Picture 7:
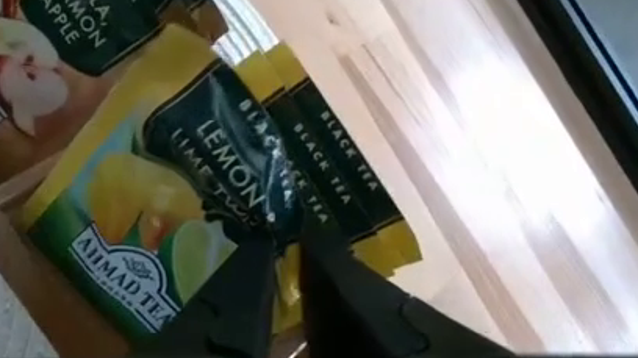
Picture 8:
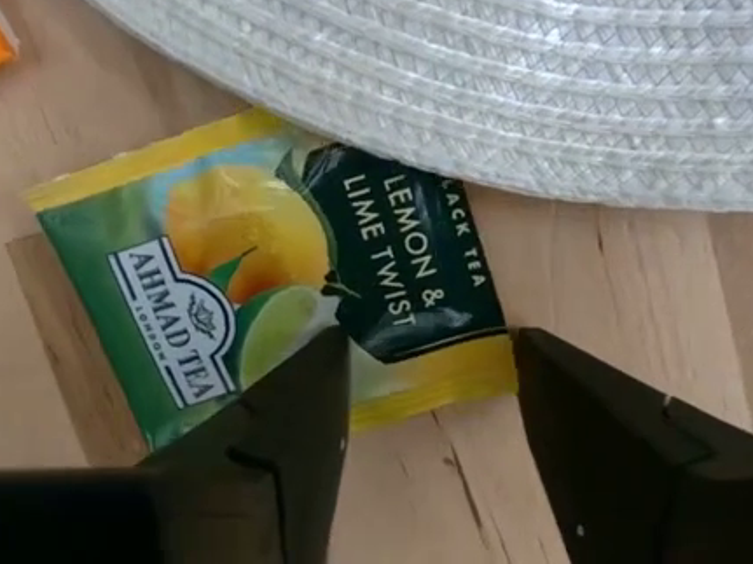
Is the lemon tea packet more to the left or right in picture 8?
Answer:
left
